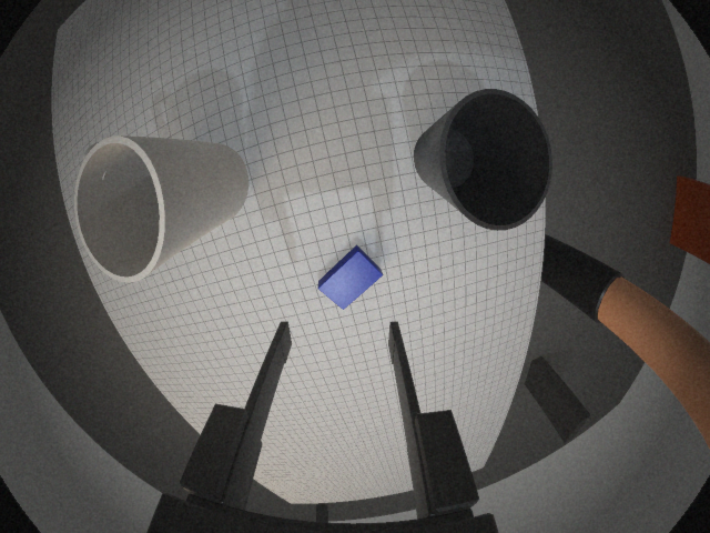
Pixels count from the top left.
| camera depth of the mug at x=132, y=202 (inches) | 4.7 |
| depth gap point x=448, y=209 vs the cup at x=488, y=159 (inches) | 1.5 |
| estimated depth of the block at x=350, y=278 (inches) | 8.1 |
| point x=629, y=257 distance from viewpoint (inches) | 44.2 |
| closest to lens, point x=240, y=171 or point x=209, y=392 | point x=240, y=171 |
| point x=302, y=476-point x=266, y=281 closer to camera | point x=266, y=281 |
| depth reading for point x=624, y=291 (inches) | 8.5 |
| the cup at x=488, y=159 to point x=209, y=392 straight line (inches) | 15.8 |
